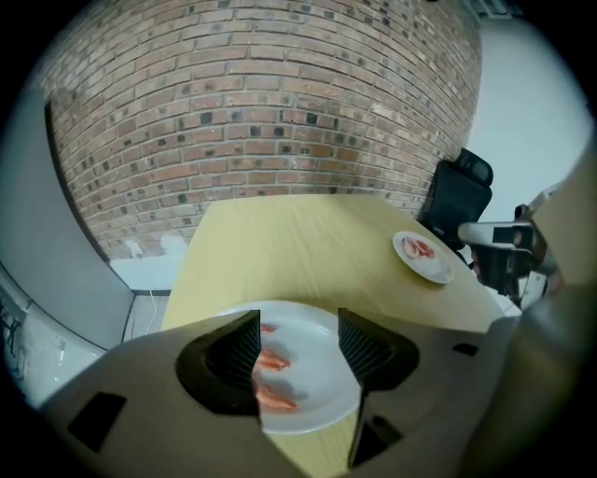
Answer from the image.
[request] Camera-to-brick wall @ column 279, row 112 range (m)?
[reply] 0.394 meters
[request] Say how much deeper point column 223, row 166 sits than point column 425, row 243. Answer in m.
[reply] 0.200 meters
[request] How much distance separates the camera from point column 255, row 235 (m)?
[reply] 0.261 meters
[request] Could you estimate how far point column 392, row 197 is from the camera (m)?
[reply] 0.770 meters
[request] Point column 284, row 161 or point column 361, row 284: which one is farther away from the camera?
[reply] point column 284, row 161
